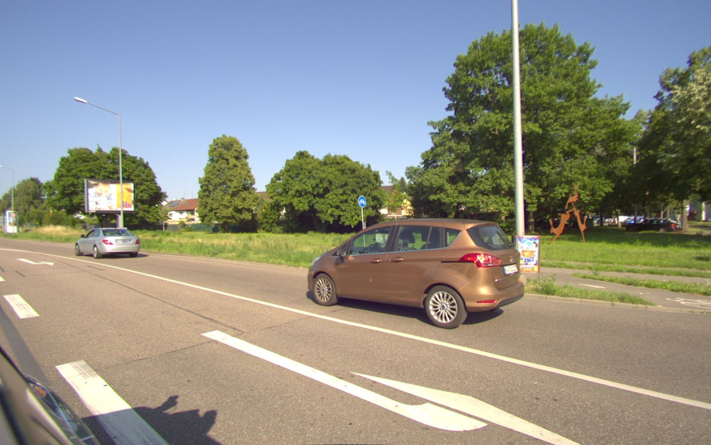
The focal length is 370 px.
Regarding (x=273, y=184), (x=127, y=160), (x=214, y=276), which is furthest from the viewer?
(x=127, y=160)

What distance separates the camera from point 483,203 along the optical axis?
33.7 metres

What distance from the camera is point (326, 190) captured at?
4937cm

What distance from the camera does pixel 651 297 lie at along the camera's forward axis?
686 cm

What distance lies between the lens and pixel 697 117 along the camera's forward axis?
1770 centimetres

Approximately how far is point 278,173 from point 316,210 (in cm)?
1072

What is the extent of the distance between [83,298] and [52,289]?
2083mm

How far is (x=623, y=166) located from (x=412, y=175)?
21.2m

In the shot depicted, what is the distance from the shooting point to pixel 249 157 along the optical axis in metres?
59.2

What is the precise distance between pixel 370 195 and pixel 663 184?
29.1 m

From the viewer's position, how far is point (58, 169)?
61.7m

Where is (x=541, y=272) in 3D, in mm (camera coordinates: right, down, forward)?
(2296, 596, 4441)

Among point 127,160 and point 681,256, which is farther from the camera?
point 127,160

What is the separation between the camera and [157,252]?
20.7 meters

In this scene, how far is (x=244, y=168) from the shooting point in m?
57.8

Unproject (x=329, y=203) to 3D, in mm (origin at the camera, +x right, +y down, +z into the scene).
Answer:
(-2440, -2092, 43730)

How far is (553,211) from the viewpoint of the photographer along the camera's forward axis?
42.9 metres

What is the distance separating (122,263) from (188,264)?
3.00 metres

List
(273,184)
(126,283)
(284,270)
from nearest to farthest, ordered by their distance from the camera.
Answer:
(126,283) < (284,270) < (273,184)

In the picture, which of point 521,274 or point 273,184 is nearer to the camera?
point 521,274

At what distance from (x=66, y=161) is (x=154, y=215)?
15614 millimetres

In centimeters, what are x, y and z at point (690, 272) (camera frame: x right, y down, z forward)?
(1011, 148, 1099)

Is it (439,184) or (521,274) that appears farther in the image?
(439,184)
